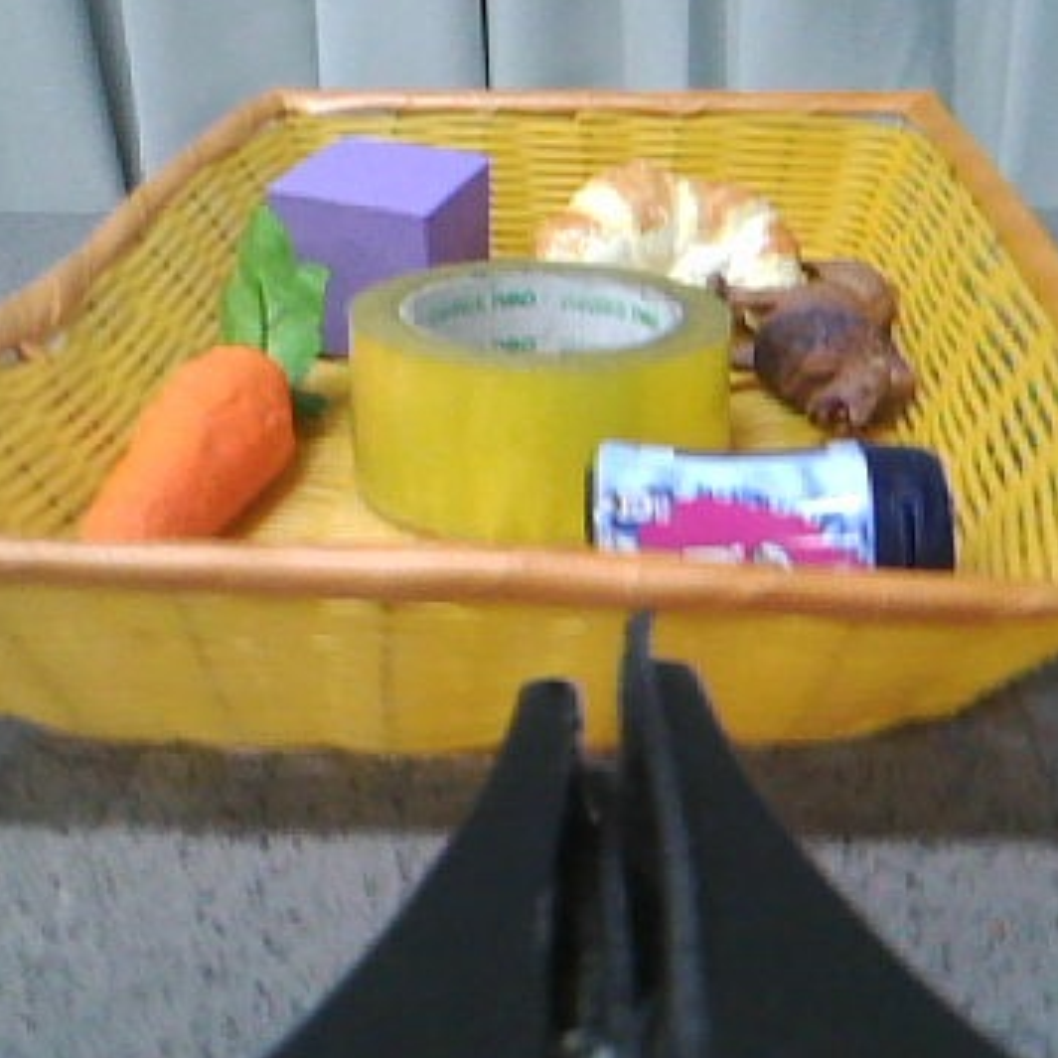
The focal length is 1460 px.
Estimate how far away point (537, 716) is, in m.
0.104
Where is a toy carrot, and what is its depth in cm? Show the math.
Position in the image: (213, 436)
Edge pixels: (174, 371), (293, 438)
Size in pixels = sqrt((293 - 174)**2 + (438 - 371)**2) = 137 px
Physical size ~ 3.8 cm
Distance from the camera = focal length * physical size / size in pixels = 1460 * 3.8 / 137 = 40.5 cm
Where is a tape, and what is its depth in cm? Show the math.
Position in the image: (496, 374)
Edge pixels: (353, 400), (725, 400)
Size in pixels = 725 - 353 = 372 px
Physical size ~ 10.2 cm
Distance from the camera = focal length * physical size / size in pixels = 1460 * 10.2 / 372 = 40.0 cm
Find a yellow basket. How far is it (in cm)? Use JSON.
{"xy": [186, 642], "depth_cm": 27.6}
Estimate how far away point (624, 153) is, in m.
0.609
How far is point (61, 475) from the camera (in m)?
0.385
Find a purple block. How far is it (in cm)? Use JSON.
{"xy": [371, 210], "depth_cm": 48.8}
